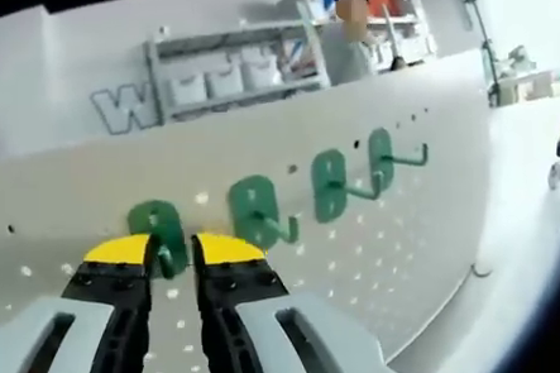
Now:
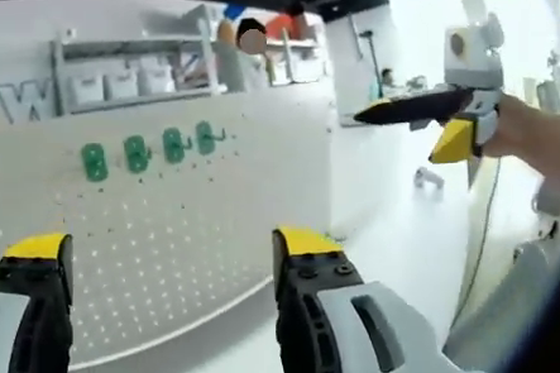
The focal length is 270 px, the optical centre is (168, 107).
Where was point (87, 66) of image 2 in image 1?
[185, 64]
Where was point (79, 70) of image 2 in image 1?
[176, 69]
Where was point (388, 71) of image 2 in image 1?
[488, 43]
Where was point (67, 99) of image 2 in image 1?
[167, 101]
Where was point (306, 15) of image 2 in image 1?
out of view
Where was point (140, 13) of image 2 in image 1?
[235, 2]
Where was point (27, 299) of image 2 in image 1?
on the gripper
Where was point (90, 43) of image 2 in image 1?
[185, 39]
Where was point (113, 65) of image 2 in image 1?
[213, 60]
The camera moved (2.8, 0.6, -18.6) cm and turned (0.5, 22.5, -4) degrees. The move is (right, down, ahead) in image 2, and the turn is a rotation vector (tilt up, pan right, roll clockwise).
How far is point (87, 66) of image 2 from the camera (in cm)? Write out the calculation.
In image 1: (185, 64)
Lens distortion: small
Corrected for the turn = (185, 64) rotated by (-0.5, -22.5, 4) degrees = (79, 62)
Parallax in x = 79 − 87 = -8 px, too small to triangulate
Depth ≈ 269.4 cm
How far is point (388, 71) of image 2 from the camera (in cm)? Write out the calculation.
In image 1: (488, 43)
Lens distortion: too large to triangulate
Depth ≈ 353.6 cm
